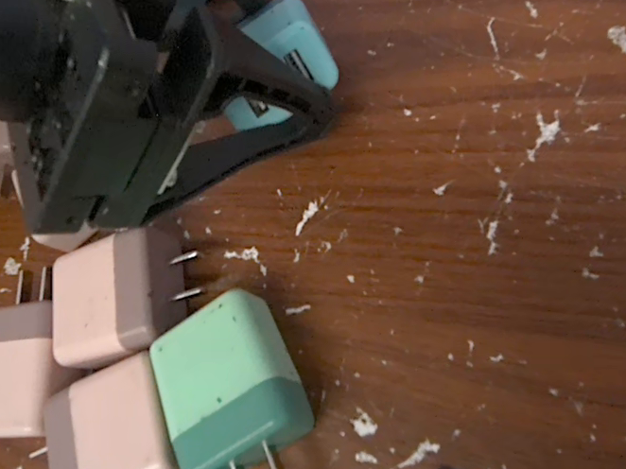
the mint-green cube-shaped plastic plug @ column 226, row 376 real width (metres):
0.046
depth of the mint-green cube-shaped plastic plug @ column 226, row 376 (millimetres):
209
